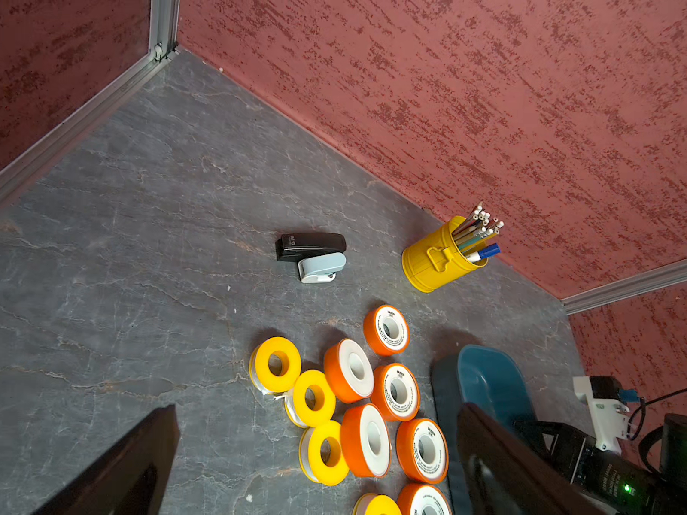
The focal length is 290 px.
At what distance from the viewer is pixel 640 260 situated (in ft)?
2.581

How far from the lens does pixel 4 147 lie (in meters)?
0.297

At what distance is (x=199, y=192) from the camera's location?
0.391m

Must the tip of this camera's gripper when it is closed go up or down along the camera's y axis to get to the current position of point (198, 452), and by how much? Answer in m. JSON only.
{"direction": "down", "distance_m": 0.131}

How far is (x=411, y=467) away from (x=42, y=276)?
1.531 ft

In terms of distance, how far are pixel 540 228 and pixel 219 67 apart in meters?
0.798

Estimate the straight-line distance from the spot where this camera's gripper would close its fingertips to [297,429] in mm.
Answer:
285

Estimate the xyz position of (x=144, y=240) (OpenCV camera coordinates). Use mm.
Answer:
(-239, -19, 323)

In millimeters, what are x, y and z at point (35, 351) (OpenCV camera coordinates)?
(-277, 79, 233)

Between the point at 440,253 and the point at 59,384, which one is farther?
the point at 440,253

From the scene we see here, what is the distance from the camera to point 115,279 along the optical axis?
29.1cm

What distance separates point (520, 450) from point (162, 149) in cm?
47.1

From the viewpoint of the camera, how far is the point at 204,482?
10.54 inches

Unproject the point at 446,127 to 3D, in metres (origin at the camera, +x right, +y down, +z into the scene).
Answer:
(0.198, -0.238, 0.586)

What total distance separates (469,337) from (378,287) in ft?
0.737

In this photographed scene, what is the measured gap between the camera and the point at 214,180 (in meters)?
0.414

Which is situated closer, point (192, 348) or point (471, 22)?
point (192, 348)

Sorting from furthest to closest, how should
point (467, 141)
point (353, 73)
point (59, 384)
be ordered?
point (467, 141), point (353, 73), point (59, 384)

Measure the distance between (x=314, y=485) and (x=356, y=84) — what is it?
1.928ft

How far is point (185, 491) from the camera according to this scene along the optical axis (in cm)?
25.7

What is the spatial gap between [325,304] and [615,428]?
0.407 metres

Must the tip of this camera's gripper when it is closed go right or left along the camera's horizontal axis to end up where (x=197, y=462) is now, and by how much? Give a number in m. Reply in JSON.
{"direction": "left", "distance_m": 0.133}

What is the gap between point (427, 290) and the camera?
569mm

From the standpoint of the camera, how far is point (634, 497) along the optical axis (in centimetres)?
36.2

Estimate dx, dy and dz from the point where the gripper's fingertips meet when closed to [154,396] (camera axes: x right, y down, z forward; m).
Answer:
(-0.179, 0.080, 0.176)

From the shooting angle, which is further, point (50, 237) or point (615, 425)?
point (615, 425)

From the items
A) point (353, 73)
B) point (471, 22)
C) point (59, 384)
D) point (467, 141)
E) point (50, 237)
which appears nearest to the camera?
point (59, 384)
